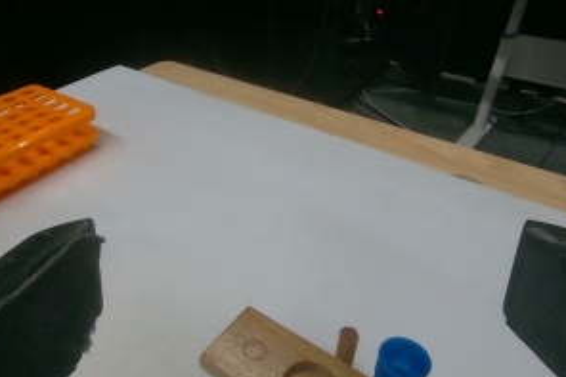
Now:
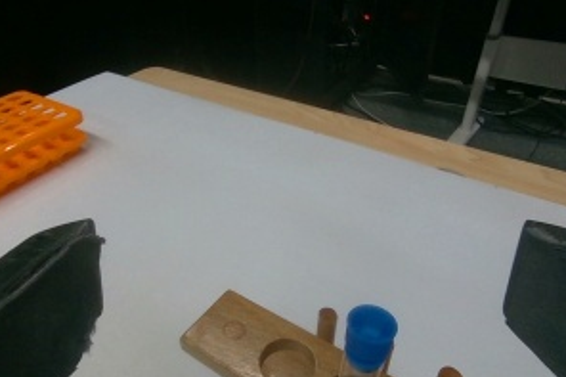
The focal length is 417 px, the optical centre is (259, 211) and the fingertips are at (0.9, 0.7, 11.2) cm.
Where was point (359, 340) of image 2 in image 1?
[390, 375]
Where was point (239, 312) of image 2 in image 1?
[260, 331]
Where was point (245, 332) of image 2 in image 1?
[266, 352]
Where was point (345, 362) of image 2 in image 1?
out of view
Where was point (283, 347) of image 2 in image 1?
[305, 369]
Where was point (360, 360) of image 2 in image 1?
out of view
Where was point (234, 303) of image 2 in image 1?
[254, 321]
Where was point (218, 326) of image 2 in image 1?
[239, 345]
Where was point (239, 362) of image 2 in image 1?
out of view
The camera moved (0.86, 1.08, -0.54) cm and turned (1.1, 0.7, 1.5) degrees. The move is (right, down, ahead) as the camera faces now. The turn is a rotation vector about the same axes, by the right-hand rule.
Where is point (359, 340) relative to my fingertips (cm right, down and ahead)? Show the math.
Match in image 1: (390, 375)
Lens distortion: small
Without the rotation = (390, 375) rotated by (-1.1, -0.7, -1.5) degrees = (390, 380)
Disparity in y = 380 - 340 = 40 px
Pixels from centre = 380 - 211 = 169 px
Depth = (focal length * move down - pixels from centre * move ahead) / disparity = (417 * 1.08 - 169 * (-0.54)) / 40 = (450.36 - (-91.26)) / 40 = 541.62 / 40 = 13.5 cm
Right of the camera = (x - centre x) * depth / focal length = (359 - 259) * 13.5 / 417 = 3.2 cm
Down from the camera = (y - centre y) * depth / focal length = (340 - 211) * 13.5 / 417 = 4.2 cm
Offset = (right, down, depth) - fingertips = (3.2, 4.2, 13.5) - (0.9, 0.7, 11.2) = (2.3, 3.5, 2.3) cm
Between the fingers? no
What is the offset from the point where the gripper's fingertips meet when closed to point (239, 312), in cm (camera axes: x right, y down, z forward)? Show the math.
Match in image 1: (260, 331)
Lens distortion: small
Without the rotation = (260, 331) rotated by (-1.1, -0.7, -1.5) degrees = (258, 340)
Disparity in y = 340 - 312 = 28 px
Pixels from centre = 340 - 211 = 129 px
Depth = (focal length * move down - pixels from centre * move ahead) / disparity = (417 * 1.08 - 129 * (-0.54)) / 28 = (450.36 - (-69.66)) / 28 = 520.02 / 28 = 18.6 cm
Right of the camera = (x - centre x) * depth / focal length = (239 - 259) * 18.6 / 417 = -0.9 cm
Down from the camera = (y - centre y) * depth / focal length = (312 - 211) * 18.6 / 417 = 4.5 cm
Offset = (right, down, depth) - fingertips = (-0.9, 4.5, 18.6) - (0.9, 0.7, 11.2) = (-1.8, 3.8, 7.4) cm
Between the fingers? no
